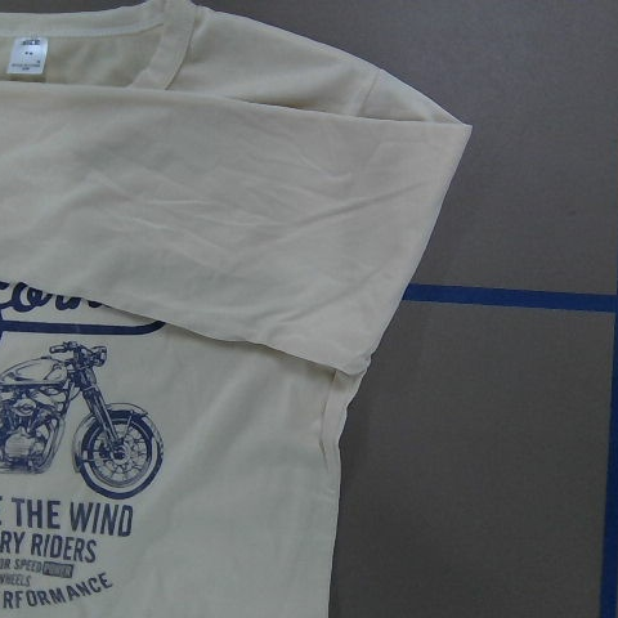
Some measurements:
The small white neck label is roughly 21 mm across.
